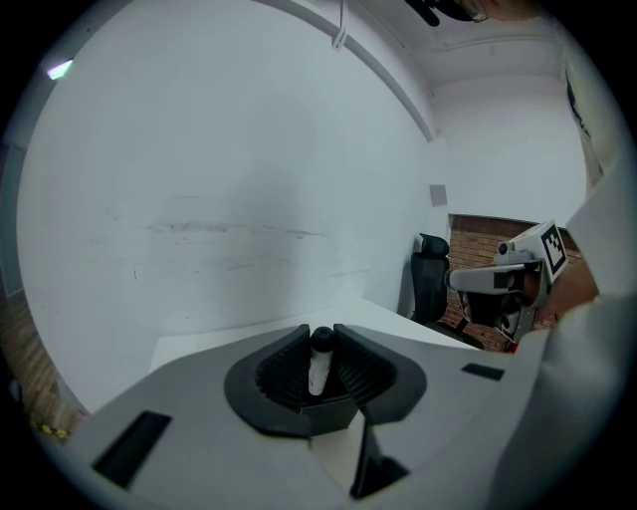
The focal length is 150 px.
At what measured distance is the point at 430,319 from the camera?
3.026 ft

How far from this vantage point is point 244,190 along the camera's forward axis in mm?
339

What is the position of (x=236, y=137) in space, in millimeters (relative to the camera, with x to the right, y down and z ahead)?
(-207, -291, 296)

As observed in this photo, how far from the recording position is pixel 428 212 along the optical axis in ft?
3.778

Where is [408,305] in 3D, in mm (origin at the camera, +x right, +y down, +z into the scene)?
(790, 458, 1167)

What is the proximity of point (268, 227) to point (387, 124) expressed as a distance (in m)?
0.870

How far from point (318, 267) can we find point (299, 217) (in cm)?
18.3

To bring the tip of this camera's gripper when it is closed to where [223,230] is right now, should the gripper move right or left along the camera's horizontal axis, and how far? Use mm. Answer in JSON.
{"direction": "left", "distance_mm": 238}

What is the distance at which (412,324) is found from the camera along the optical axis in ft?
1.581

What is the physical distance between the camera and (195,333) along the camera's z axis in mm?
304

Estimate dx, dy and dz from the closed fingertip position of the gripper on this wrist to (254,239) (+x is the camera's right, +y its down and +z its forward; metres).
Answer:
(-0.176, -0.089, 0.266)

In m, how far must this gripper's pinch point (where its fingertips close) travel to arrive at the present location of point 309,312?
0.442

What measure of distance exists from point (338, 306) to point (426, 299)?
76.0 cm

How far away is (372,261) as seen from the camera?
2.305 feet

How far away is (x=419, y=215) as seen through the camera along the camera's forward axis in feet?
3.331

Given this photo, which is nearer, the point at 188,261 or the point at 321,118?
the point at 188,261

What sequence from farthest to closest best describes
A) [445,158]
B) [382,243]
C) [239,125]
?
[445,158] > [382,243] > [239,125]

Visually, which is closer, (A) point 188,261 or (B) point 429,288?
(A) point 188,261

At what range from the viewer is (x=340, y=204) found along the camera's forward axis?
0.529 metres

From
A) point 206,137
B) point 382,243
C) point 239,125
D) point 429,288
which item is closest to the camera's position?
point 206,137

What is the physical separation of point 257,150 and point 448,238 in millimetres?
1703

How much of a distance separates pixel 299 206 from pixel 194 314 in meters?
0.414

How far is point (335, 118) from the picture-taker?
0.449m

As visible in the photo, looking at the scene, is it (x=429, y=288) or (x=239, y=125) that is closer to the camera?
(x=239, y=125)

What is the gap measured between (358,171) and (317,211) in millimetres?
272

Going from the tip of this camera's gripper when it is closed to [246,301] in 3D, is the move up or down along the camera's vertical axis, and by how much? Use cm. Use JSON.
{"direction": "down", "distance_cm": 8.1}

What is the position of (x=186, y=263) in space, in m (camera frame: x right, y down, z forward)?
(-0.308, 0.024, 0.285)
